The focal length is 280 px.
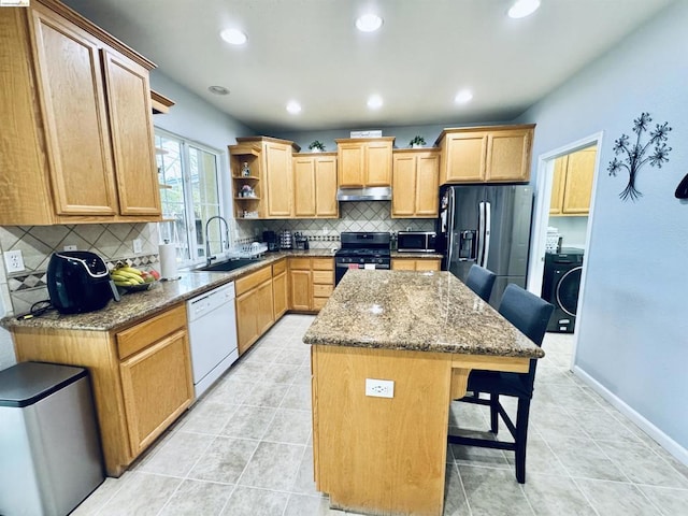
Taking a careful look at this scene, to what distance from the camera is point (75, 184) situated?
1.47 m

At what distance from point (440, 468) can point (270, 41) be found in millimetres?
2773

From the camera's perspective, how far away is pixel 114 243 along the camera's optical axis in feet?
6.70

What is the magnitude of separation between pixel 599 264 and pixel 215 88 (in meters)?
3.76

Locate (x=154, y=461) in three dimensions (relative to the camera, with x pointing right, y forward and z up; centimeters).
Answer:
(-108, 161, -116)

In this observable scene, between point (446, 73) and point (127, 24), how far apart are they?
7.97 feet

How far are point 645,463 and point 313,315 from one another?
3.24 m

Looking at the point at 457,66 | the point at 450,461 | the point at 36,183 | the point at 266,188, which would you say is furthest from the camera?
the point at 266,188

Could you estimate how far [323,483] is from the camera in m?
1.30

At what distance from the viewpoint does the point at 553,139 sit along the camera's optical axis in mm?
2895

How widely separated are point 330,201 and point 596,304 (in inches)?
121

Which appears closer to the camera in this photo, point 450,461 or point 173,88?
point 450,461

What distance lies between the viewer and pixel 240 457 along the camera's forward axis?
1.64 m

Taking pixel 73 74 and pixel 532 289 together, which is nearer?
pixel 73 74

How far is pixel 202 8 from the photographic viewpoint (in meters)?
1.71

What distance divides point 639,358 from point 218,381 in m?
3.11

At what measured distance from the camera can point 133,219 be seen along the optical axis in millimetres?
1841

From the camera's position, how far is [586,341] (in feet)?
7.77

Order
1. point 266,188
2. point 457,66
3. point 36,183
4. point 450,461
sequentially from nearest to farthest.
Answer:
1. point 36,183
2. point 450,461
3. point 457,66
4. point 266,188

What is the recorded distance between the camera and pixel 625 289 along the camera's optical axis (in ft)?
6.54

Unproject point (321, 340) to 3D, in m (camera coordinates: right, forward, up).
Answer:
(-0.09, 1.14, -0.33)

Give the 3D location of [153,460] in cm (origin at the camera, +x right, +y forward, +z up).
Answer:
(-109, 162, -116)

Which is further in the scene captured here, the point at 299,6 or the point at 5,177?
the point at 299,6
